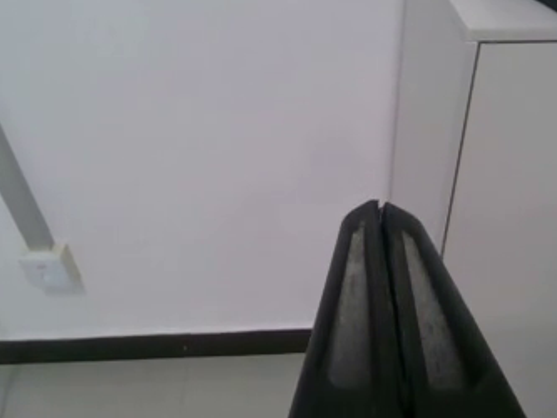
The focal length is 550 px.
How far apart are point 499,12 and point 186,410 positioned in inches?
37.47

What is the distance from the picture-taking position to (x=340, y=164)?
35.82 inches

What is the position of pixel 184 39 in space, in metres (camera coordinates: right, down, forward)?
(-0.130, -0.236, 0.794)

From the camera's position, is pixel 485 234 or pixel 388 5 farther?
pixel 388 5

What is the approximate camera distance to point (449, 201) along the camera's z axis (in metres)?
0.563

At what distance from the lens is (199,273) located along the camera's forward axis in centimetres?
106.4

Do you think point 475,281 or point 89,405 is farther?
point 89,405

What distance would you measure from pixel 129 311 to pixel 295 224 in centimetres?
40.3

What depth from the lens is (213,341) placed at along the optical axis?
1.171 meters

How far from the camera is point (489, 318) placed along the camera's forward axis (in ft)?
2.263

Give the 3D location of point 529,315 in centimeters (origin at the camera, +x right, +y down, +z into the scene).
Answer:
(33.6, 14.2, 69.0)

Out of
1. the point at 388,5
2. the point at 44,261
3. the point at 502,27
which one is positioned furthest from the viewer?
the point at 44,261

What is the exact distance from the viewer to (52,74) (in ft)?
2.709

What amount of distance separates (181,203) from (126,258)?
17.2 centimetres

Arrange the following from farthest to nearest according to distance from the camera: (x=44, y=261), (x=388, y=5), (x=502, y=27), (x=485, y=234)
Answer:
(x=44, y=261) → (x=388, y=5) → (x=485, y=234) → (x=502, y=27)

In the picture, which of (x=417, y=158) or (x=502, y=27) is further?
(x=417, y=158)

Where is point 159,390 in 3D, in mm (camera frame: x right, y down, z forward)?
(-250, 384, 1150)

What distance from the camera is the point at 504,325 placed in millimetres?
701

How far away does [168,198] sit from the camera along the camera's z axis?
0.955 metres

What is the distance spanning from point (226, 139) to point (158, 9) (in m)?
0.213

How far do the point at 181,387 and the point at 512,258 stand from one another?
78.5 centimetres

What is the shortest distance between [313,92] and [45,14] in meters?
0.377

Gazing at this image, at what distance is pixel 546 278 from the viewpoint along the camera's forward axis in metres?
0.646
